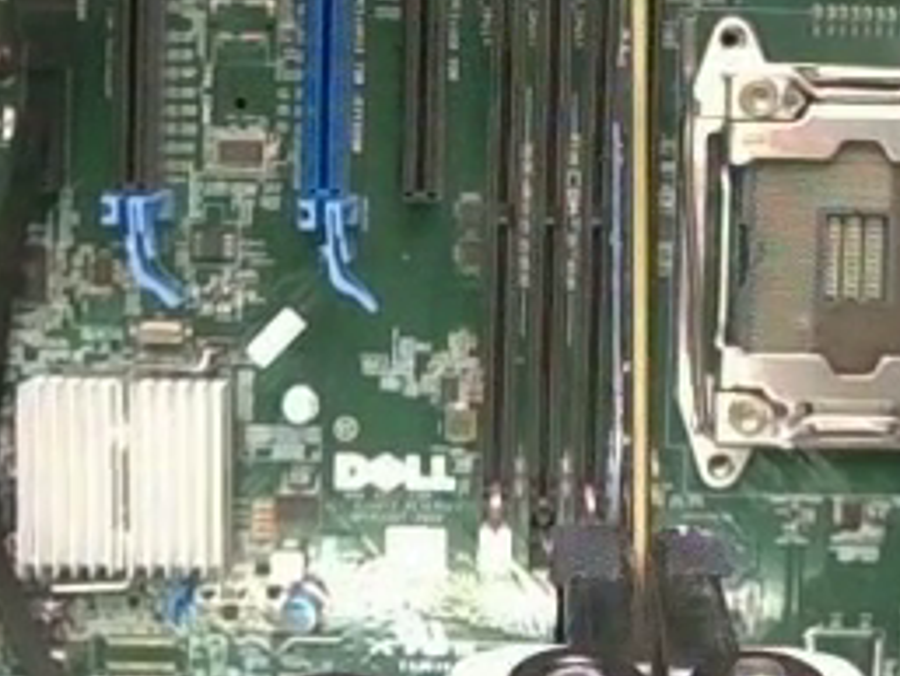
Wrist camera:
Side to side, the width of the silver heatsink located at 124,467 is about 47 millimeters.
In this image, the depth of the motherboard located at 323,345 is roughly 304 millimeters.
